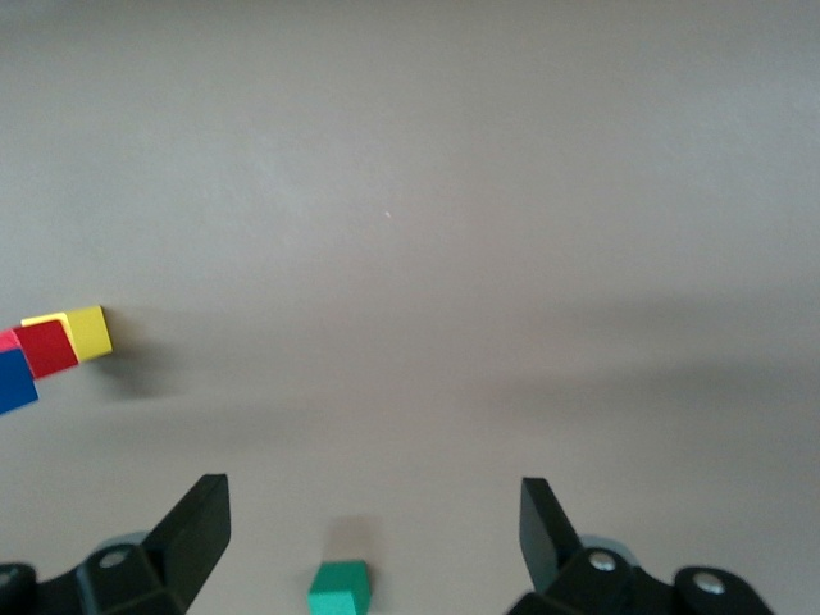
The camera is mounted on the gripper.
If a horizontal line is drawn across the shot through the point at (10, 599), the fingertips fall above it.
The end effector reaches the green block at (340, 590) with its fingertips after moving 60 mm left, 259 mm down and 303 mm forward.
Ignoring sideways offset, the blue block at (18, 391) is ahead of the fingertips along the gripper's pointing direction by 254 mm.
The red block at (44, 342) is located 429 mm from the end effector's fingertips.
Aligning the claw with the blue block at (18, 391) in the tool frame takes 322 mm left and 39 mm down.
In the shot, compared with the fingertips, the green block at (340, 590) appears lower.
